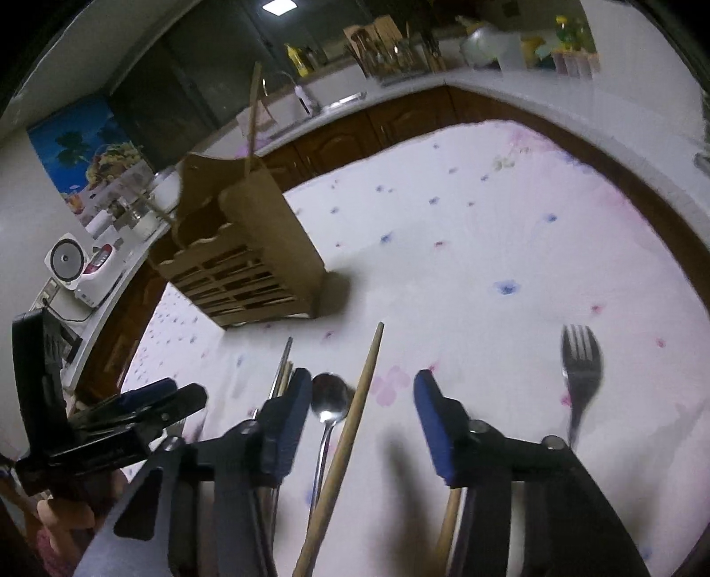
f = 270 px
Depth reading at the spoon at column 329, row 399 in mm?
It's about 179mm away.
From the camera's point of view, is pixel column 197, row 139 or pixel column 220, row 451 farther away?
My answer is pixel column 197, row 139.
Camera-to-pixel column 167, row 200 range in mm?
The depth is 1331mm.
